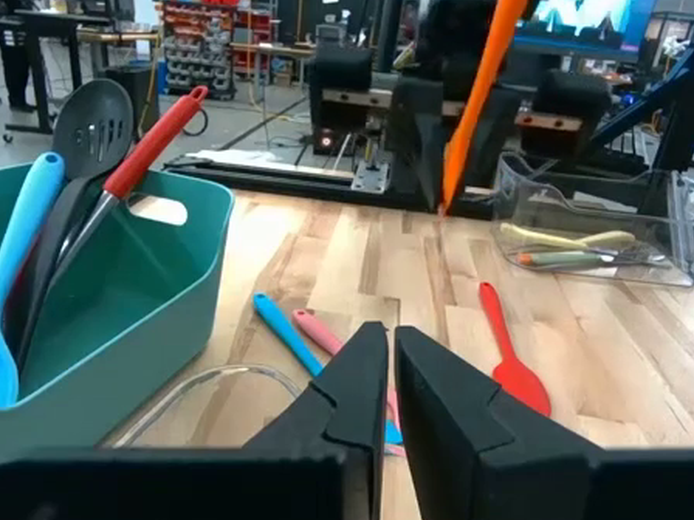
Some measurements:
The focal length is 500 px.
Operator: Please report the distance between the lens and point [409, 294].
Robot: 51.7 cm.
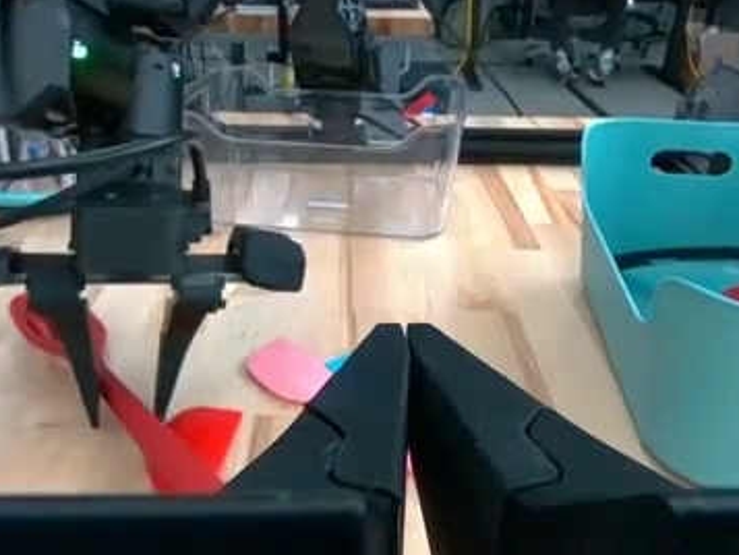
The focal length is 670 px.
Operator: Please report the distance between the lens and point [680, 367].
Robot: 31.9 cm.
